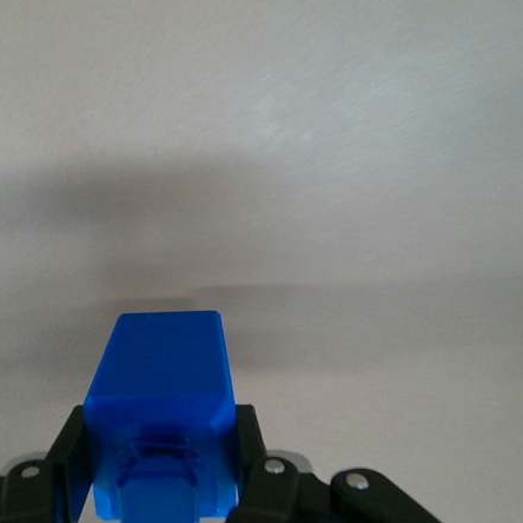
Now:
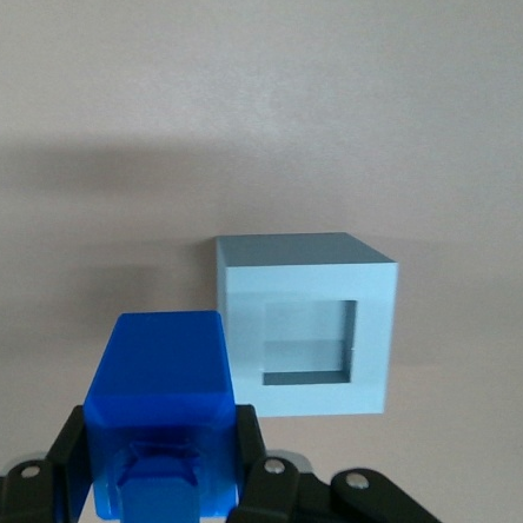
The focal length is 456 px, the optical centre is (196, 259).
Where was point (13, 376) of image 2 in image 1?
[427, 463]
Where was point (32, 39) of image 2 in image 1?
[479, 15]
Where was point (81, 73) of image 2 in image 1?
out of view
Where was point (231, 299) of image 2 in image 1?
out of view
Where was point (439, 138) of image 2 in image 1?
out of view
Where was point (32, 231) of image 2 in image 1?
[465, 273]
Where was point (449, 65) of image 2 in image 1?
out of view
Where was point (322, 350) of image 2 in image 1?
out of view
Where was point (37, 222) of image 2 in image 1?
[472, 259]
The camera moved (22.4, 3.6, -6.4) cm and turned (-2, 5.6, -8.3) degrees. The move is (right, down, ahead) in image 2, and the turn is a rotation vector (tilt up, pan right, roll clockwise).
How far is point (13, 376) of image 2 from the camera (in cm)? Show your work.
Same point in image 1: (427, 463)
Lens distortion: small
With the camera's turn undone = (427, 463) rotated by (2, -5.6, 8.3) degrees = (342, 463)
Disparity in x = 342 − 13 = 329 px
Pixels from centre = 342 − 196 = 146 px
Depth = (focal length × move right − pixels from centre × move ahead) / disparity = (456 × 22.4 − 146 × (-6.4)) / 329 = (10214.4 − (-934.4)) / 329 = 11148.8 / 329 = 33.9 cm
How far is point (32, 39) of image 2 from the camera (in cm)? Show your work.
Same point in image 1: (479, 15)
Lens distortion: small
With the camera's turn undone = (479, 15) rotated by (2, -5.6, 8.3) degrees = (456, 48)
Disparity in x = 456 − 32 = 424 px
Pixels from centre = 456 − 196 = 260 px
Depth = (focal length × move right − pixels from centre × move ahead) / disparity = (456 × 22.4 − 260 × (-6.4)) / 424 = (10214.4 − (-1664)) / 424 = 11878.4 / 424 = 28.0 cm
